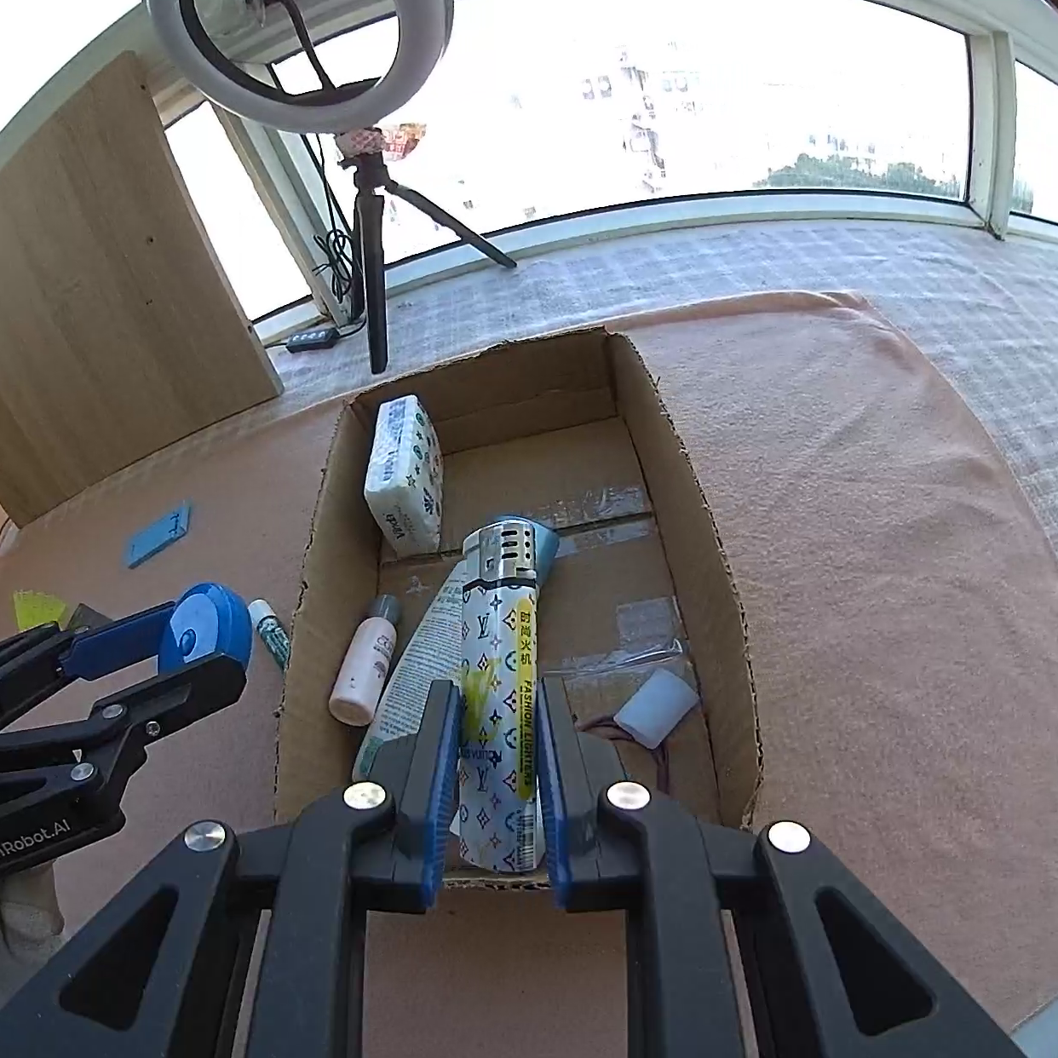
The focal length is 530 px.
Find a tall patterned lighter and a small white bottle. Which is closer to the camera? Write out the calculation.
Tall patterned lighter: pixel (497, 693), depth ≈ 11.3 cm
Small white bottle: pixel (365, 659), depth ≈ 22.9 cm
Compare the depths: 11.3 < 22.9
Closer: tall patterned lighter
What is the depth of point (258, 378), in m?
0.456
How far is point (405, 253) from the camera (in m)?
0.527
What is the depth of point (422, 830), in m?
0.073
